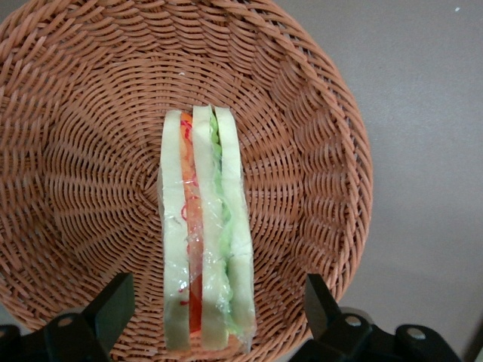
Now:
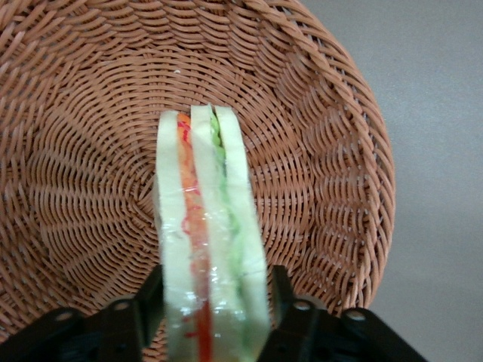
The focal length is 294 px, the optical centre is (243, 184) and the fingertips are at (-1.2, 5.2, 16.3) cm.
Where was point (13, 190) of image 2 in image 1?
[31, 178]
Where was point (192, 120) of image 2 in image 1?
[193, 119]
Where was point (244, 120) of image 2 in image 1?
[241, 119]
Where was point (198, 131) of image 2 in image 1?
[199, 130]
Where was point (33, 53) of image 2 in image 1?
[52, 55]
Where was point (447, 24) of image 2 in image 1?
[428, 36]
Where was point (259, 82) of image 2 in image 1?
[256, 85]
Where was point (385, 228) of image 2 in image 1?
[363, 219]
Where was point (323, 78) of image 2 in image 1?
[311, 85]
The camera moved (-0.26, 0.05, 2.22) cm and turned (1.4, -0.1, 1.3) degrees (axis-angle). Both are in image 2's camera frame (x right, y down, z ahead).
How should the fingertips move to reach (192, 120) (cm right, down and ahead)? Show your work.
Match in image 1: (193, 119)
Lens distortion: small
Corrected for the turn = (193, 119) rotated by (-1.4, 0.1, -1.3) degrees = (192, 128)
Disparity in y = 128 - 120 = 8 px, too small to triangulate
Estimated depth ≈ 17.4 cm
Right of the camera = (x - centre x) * depth / focal length = (192 - 243) * 17.4 / 294 = -3.0 cm
Down from the camera = (y - centre y) * depth / focal length = (120 - 184) * 17.4 / 294 = -3.8 cm
Offset = (right, down, depth) - fingertips = (-3.0, -3.8, 17.4) - (-1.2, 5.2, 16.3) = (-1.8, -9.0, 1.1) cm
Between the fingers? no
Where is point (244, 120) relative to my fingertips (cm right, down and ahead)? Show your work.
Match in image 1: (241, 119)
Lens distortion: small
Corrected for the turn = (241, 119) rotated by (-1.4, 0.1, -1.3) degrees = (240, 127)
Disparity in y = 127 - 120 = 7 px, too small to triangulate
Estimated depth ≈ 20.4 cm
Right of the camera = (x - centre x) * depth / focal length = (244 - 243) * 20.4 / 294 = 0.1 cm
Down from the camera = (y - centre y) * depth / focal length = (120 - 184) * 20.4 / 294 = -4.4 cm
Offset = (right, down, depth) - fingertips = (0.1, -4.4, 20.4) - (-1.2, 5.2, 16.3) = (1.3, -9.6, 4.1) cm
Between the fingers? no
